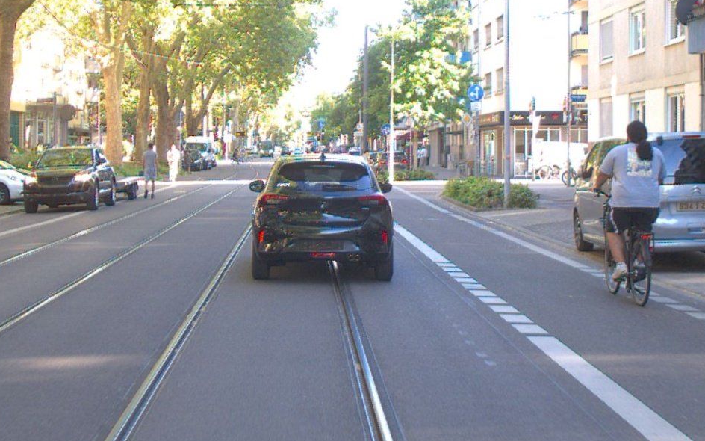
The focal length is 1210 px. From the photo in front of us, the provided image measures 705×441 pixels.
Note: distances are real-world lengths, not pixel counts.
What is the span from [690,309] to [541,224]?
46.5 feet

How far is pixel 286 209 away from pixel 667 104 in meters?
25.5

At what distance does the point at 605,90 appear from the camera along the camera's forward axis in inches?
1726

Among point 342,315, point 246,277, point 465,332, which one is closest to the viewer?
point 465,332

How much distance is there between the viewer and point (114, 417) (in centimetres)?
703

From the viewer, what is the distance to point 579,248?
2109 centimetres

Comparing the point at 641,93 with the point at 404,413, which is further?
the point at 641,93

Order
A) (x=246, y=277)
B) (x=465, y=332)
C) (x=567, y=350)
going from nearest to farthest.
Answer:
(x=567, y=350) → (x=465, y=332) → (x=246, y=277)

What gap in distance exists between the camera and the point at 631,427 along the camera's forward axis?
7.06 metres

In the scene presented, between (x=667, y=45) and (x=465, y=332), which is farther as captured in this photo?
(x=667, y=45)

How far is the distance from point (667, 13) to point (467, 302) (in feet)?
86.4

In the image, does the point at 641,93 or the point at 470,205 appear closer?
the point at 470,205

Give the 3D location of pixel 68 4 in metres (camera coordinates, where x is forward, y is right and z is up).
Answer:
(57.14, -13.65, 9.86)

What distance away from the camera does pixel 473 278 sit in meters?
15.1

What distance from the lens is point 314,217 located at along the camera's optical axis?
1366cm

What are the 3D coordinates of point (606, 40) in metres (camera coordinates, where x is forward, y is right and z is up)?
(44.11, 9.28, 6.27)

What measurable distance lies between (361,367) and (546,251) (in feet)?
39.0

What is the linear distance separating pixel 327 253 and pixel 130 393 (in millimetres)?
5932

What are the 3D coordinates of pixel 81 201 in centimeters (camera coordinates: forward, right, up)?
(3187, -719, 49)

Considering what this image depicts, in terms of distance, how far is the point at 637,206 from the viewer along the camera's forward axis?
503 inches

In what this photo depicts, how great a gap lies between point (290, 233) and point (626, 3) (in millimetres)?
29996

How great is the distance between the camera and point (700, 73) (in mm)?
33148

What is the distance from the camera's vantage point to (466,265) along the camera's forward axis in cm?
1699
